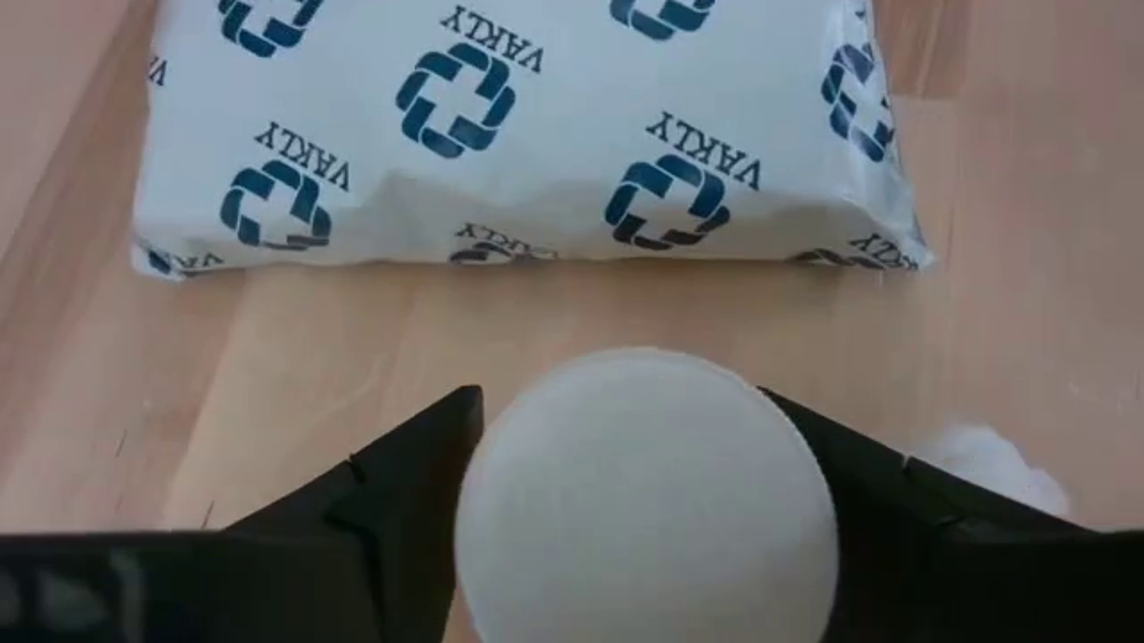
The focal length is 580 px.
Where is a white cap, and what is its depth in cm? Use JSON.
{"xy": [649, 533], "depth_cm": 7.5}
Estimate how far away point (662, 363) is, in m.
0.080
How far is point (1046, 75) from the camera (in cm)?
15.0
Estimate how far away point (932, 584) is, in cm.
5.8
